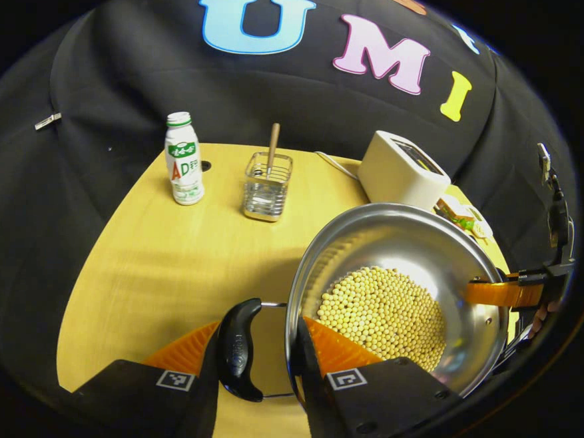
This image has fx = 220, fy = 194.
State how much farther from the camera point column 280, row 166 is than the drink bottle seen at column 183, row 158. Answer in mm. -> around 96 mm
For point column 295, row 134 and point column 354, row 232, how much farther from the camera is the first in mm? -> around 491 mm
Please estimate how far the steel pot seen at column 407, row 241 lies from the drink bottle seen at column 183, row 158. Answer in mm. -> around 355 mm
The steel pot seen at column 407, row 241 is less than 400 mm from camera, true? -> yes
